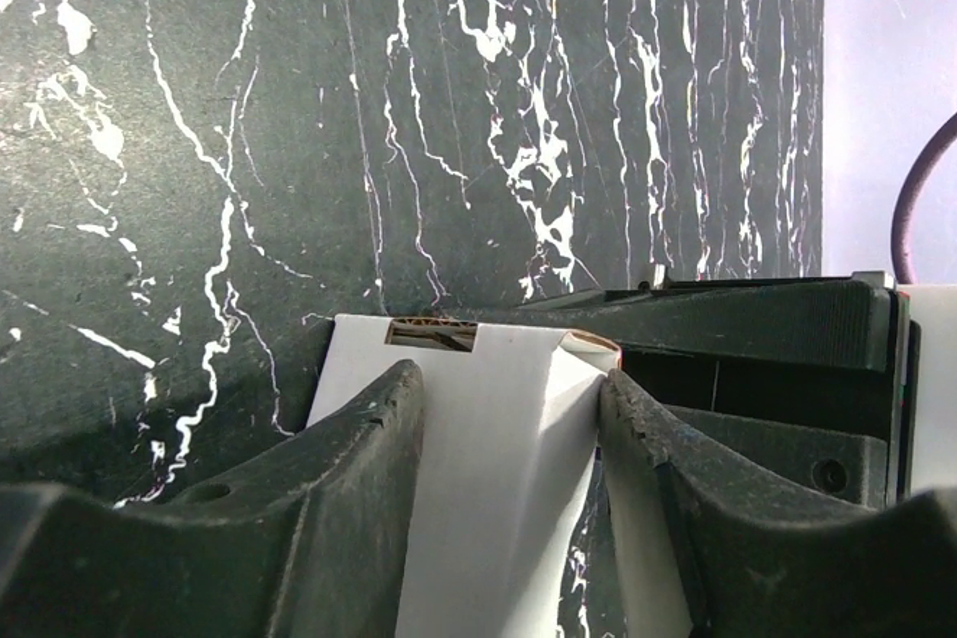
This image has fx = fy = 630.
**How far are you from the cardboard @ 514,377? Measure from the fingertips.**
That's about 1.3 centimeters.

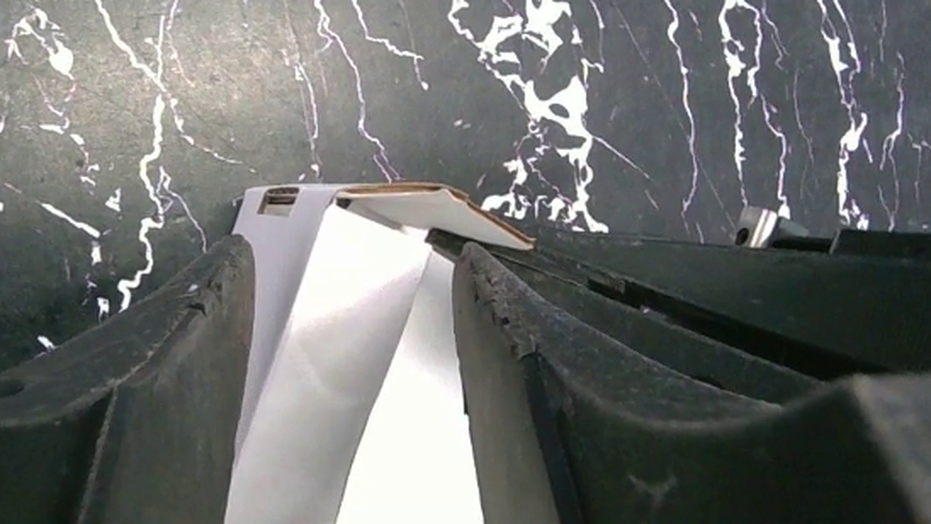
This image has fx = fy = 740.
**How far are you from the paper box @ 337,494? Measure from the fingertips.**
That's about 4.7 centimeters.

